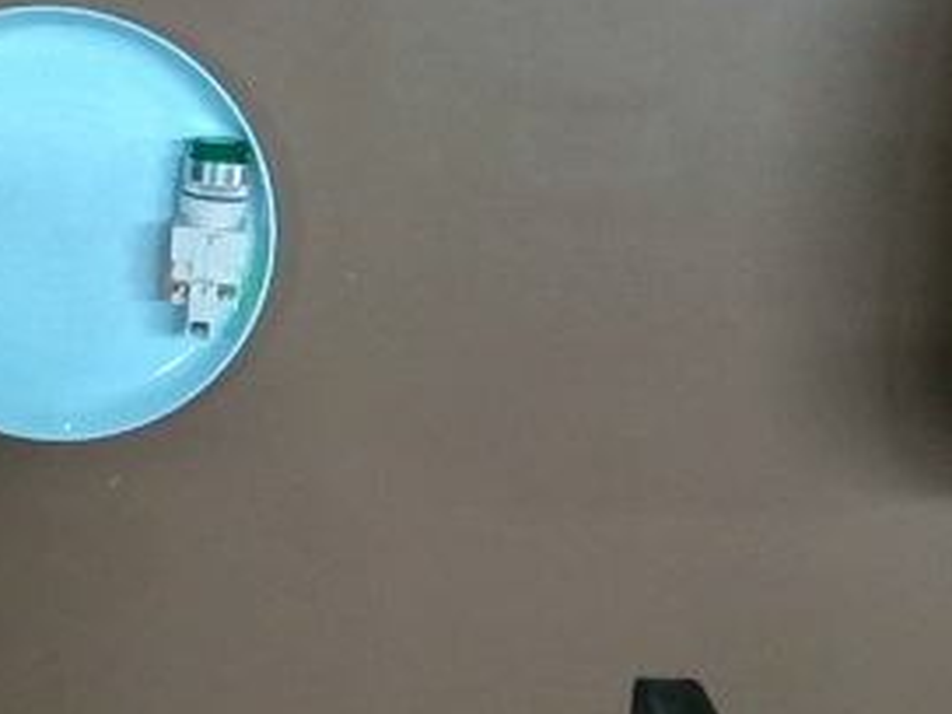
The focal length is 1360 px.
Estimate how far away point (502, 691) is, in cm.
62.5
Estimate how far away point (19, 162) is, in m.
0.57
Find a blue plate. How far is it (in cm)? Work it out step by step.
Position in the image: (5, 190)
Opposite edges: (52, 8), (52, 439)
Span in pixels = 439 − 8 = 431 px
Physical span ≈ 18.3 cm
Distance from the camera = focal length × physical span / span in pixels = 1360 × 18.3 / 431 = 57.7 cm
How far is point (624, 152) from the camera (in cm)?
57.8
